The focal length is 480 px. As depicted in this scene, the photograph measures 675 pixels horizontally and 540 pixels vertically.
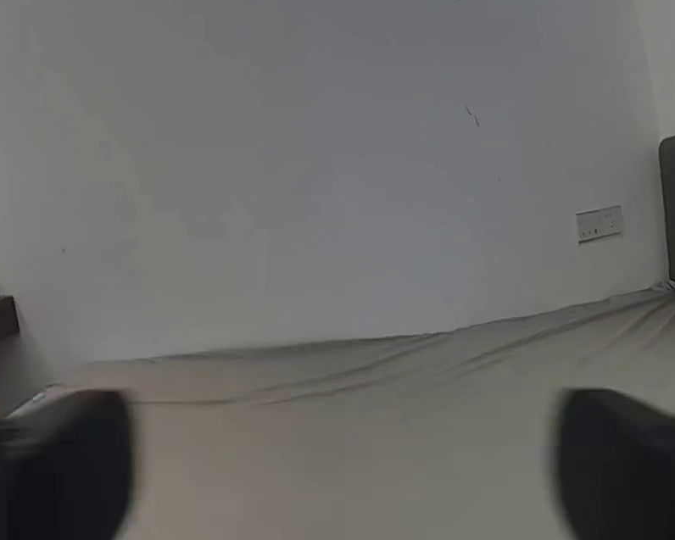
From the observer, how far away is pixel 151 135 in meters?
1.39

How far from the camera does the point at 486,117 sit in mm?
1372

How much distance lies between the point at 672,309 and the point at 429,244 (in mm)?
774

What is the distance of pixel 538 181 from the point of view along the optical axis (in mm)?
1403

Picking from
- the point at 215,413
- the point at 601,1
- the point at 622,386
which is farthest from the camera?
the point at 601,1

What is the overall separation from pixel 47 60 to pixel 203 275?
3.025 feet

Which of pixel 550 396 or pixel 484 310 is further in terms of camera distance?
pixel 484 310

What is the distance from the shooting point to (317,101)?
136.9 centimetres

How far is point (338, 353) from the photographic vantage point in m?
1.40

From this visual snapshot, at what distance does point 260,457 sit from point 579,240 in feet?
3.79

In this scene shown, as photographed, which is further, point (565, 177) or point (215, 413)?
point (565, 177)

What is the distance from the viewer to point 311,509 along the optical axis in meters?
0.72

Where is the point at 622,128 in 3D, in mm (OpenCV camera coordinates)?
(953, -434, 1369)

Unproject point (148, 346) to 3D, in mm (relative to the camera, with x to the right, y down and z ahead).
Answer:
(-611, 265, 1503)

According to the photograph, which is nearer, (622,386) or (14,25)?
(622,386)

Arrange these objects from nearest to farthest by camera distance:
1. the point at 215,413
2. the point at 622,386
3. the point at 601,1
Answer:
the point at 622,386
the point at 215,413
the point at 601,1

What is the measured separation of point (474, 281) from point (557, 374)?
0.48 meters

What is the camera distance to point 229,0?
1313 millimetres

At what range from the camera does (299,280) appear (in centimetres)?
145.8

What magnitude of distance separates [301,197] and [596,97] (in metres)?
1.01

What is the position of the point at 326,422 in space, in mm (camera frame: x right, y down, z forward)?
(-23, 329, 1012)

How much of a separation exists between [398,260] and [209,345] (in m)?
0.65

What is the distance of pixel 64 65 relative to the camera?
1.35 meters
